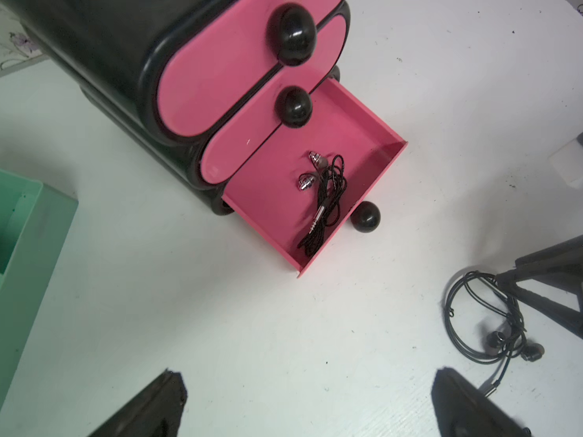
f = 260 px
the open pink plastic drawer @ [272, 196] fingertip range ... 0.217 m
